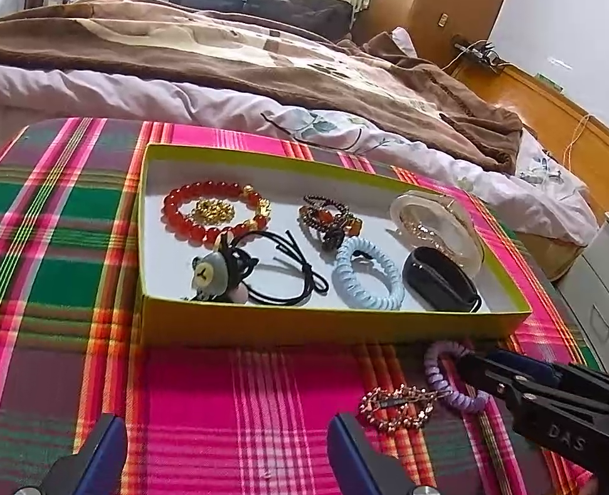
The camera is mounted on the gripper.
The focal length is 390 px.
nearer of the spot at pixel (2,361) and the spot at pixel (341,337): the spot at pixel (2,361)
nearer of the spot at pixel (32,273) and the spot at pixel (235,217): the spot at pixel (32,273)
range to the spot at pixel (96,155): 278 mm
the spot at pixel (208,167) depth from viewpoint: 274 mm
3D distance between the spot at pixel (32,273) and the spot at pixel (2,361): 58 mm
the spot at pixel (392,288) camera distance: 258 mm
